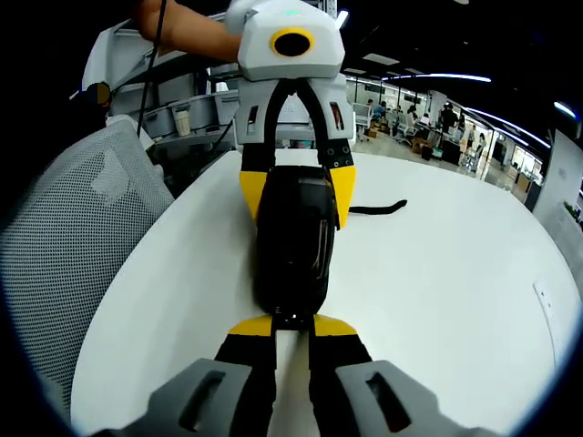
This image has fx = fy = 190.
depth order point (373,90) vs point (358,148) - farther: Point (373,90)
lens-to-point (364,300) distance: 0.13 meters
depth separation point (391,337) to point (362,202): 0.14 meters
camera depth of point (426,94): 3.91 meters
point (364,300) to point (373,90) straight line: 6.54 meters
